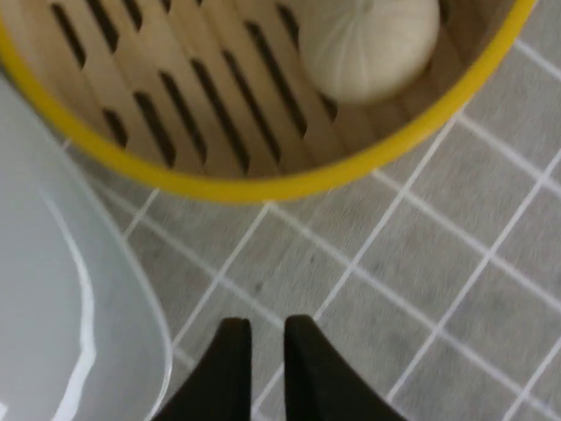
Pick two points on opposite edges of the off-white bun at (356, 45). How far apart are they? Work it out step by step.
Actual span ≈ 5.2 cm
Edge pixels: (299, 45), (435, 45)
Span in pixels = 435 − 299 = 136 px
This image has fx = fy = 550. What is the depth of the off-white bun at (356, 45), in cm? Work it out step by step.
Distance from the camera = focal length × actual span / span in pixels = 550 × 5.2 / 136 = 21.0 cm
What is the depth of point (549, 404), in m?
0.258
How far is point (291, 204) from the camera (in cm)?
26.6
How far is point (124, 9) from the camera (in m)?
0.241
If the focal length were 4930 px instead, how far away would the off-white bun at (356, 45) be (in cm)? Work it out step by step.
Distance from the camera = focal length × actual span / span in pixels = 4930 × 5.2 / 136 = 188.5 cm
